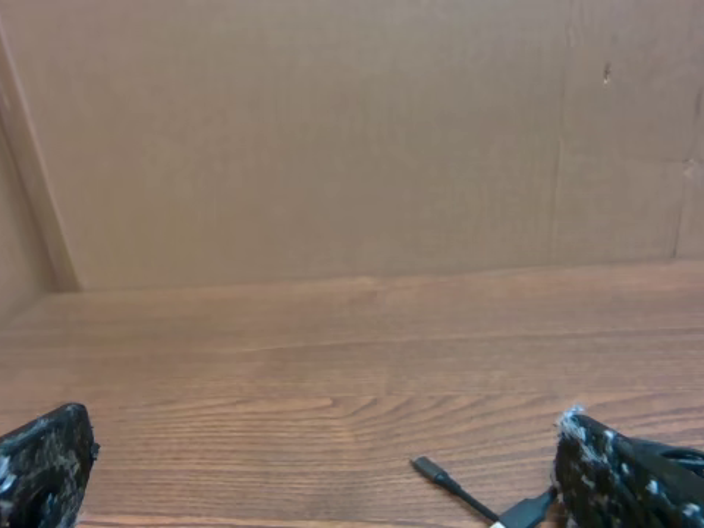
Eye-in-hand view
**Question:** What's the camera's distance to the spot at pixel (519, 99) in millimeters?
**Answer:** 552 mm.

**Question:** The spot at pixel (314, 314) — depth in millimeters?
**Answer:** 564 mm.

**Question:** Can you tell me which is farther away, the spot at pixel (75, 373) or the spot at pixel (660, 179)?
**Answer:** The spot at pixel (660, 179).

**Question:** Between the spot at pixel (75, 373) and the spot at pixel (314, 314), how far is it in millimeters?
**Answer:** 267 mm.

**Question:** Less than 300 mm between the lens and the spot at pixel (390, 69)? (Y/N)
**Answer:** N.

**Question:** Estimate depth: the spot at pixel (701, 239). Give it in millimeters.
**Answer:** 594 mm.

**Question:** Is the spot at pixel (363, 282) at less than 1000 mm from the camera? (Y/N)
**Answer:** Y.

